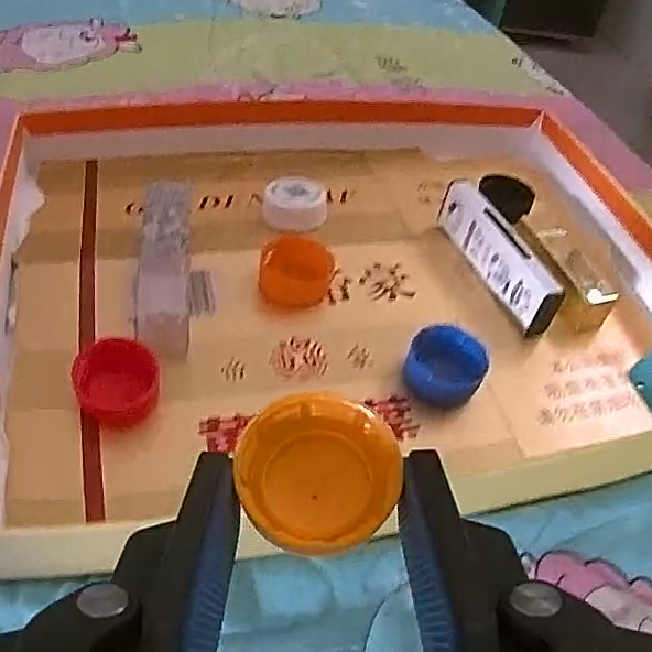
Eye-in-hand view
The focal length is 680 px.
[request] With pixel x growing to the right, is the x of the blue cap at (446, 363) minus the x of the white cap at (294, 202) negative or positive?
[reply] positive
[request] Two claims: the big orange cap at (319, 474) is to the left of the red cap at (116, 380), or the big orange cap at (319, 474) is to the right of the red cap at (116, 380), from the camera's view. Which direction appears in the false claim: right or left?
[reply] left
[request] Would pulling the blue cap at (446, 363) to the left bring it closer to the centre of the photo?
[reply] yes
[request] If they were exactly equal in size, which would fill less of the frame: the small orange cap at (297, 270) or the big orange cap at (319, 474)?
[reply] the small orange cap
